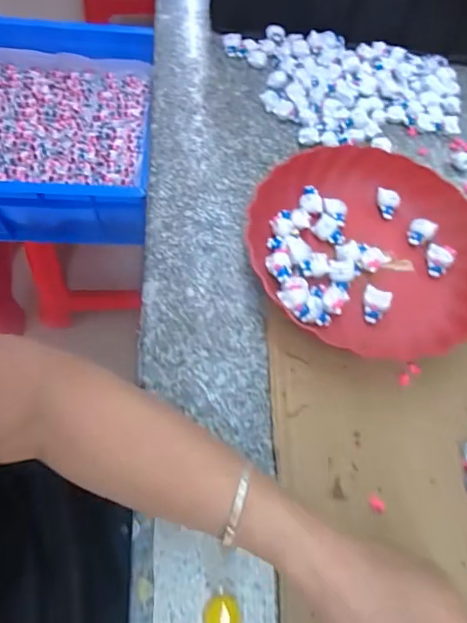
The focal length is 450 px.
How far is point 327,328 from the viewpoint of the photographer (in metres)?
0.446

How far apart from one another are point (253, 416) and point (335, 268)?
16.2 centimetres

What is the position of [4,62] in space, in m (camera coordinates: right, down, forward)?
(-0.452, -0.494, 0.819)

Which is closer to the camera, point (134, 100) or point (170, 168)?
point (170, 168)

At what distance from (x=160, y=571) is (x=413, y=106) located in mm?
597

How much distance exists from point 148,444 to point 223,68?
0.536 m

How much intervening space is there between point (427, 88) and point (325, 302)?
378 mm

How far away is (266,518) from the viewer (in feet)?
0.967

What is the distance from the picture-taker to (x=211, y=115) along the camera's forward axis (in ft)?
1.848

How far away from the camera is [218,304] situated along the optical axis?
45.7 cm

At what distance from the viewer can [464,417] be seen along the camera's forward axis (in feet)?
1.407

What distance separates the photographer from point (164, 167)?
52.0 cm

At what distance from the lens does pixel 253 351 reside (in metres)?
0.440

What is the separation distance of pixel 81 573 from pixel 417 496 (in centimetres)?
31.1

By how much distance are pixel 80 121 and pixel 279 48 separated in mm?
404

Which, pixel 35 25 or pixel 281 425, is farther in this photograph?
pixel 35 25

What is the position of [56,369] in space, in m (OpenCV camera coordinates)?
(-0.114, 0.034, 0.302)

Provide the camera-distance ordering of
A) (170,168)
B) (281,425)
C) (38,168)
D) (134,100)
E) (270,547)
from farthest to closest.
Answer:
(134,100) > (38,168) > (170,168) > (281,425) > (270,547)

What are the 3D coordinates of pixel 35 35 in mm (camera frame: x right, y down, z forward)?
(-376, -525, 778)

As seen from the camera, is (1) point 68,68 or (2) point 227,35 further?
(1) point 68,68

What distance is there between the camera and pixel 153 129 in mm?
547

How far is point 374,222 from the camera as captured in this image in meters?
0.507

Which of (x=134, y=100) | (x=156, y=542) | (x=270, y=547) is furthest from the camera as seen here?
(x=134, y=100)
